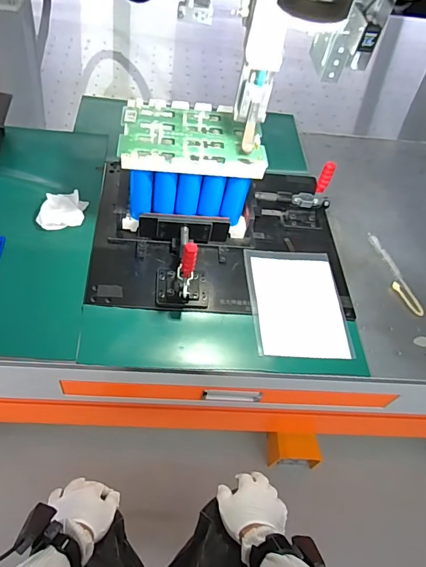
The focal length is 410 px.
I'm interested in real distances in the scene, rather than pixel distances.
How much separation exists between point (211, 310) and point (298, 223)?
286mm

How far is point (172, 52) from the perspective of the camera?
1.29 m

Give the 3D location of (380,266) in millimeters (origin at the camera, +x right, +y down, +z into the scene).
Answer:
(317, -26, 831)

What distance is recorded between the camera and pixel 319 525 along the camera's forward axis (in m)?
1.76

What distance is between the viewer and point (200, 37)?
1.32m

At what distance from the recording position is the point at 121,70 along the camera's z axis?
1.20 m

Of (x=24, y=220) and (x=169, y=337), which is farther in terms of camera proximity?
(x=24, y=220)

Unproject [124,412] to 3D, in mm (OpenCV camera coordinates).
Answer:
(-294, 430, 1283)

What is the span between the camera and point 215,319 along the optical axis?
0.70 meters

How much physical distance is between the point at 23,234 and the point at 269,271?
0.47 m

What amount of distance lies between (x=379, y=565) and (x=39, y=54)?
2.45 meters

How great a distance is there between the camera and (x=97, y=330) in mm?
662

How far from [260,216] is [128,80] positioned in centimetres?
61.3

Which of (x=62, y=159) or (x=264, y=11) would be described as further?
(x=62, y=159)

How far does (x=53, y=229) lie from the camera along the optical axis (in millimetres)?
765

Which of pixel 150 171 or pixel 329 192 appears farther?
pixel 329 192

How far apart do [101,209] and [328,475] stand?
1.57 metres

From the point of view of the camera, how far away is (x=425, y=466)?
152.9cm

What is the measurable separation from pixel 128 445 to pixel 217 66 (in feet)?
3.88

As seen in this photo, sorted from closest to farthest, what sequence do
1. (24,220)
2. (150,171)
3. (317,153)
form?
(150,171) → (24,220) → (317,153)

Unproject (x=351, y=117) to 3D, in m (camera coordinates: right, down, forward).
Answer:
(0.368, -0.442, 1.224)

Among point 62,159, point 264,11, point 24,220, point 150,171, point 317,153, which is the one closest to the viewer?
point 264,11

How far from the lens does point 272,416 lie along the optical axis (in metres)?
1.29
